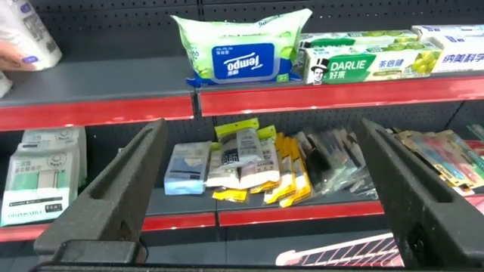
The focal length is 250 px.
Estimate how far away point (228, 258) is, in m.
1.05
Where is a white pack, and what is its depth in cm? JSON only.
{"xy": [42, 177], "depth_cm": 72.6}
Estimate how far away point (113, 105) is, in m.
0.41
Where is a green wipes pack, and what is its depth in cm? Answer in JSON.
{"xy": [239, 52], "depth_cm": 36.8}
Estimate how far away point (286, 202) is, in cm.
71.7
